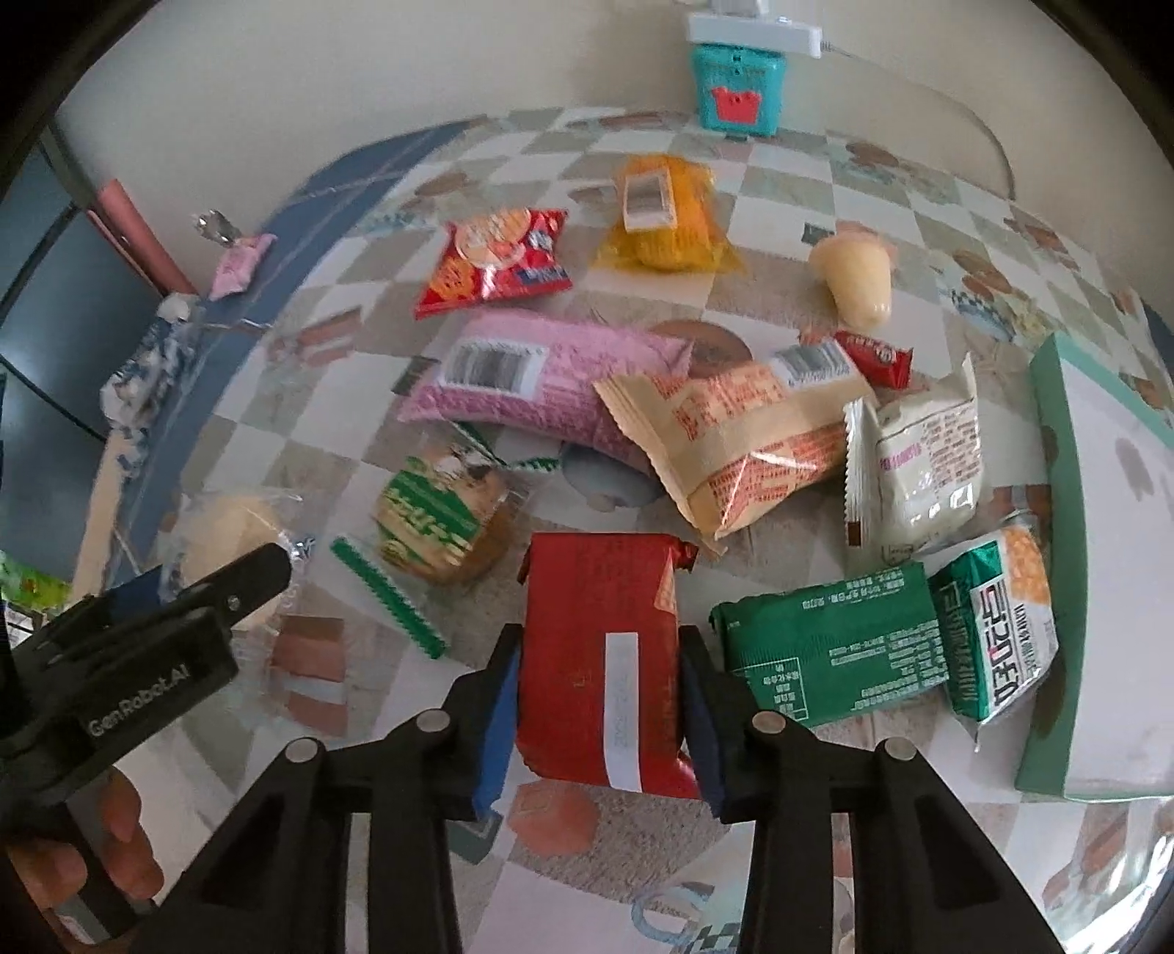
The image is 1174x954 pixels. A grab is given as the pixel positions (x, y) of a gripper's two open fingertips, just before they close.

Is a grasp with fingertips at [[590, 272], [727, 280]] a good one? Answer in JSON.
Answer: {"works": false, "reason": "slips"}

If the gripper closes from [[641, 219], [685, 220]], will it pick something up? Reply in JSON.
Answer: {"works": false, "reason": "too_narrow"}

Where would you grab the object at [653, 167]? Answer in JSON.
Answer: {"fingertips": [[600, 217], [721, 214]]}

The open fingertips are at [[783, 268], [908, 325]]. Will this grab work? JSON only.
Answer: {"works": true}

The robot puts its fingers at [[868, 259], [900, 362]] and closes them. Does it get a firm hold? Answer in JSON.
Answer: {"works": false, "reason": "blocked"}

